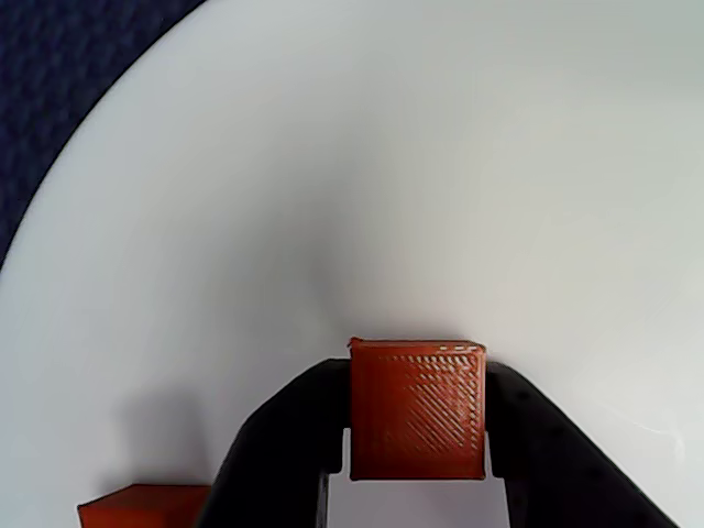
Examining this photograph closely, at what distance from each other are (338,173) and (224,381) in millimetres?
43

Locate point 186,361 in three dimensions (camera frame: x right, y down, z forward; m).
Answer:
(-0.040, 0.019, 0.109)

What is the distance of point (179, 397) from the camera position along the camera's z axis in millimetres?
109

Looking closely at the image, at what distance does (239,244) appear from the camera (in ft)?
0.353

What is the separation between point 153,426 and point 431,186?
7.3 centimetres

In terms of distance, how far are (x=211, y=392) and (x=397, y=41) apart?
7.3 cm

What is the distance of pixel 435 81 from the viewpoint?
0.330ft

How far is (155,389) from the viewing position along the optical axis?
0.363 feet

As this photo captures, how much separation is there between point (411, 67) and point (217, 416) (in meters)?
0.073

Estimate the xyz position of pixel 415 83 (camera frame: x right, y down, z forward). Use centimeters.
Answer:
(0.3, -3.1, 10.1)

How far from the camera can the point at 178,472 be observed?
10.8 centimetres

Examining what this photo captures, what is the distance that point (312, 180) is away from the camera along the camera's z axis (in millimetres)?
105

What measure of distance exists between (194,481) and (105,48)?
9.5cm

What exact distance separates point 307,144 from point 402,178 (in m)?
0.019

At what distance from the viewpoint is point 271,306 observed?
105 mm

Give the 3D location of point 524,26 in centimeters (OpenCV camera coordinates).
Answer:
(2.3, -4.1, 9.7)

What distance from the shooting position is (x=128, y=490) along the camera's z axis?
4.06 inches

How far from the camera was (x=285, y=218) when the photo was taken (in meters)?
0.105
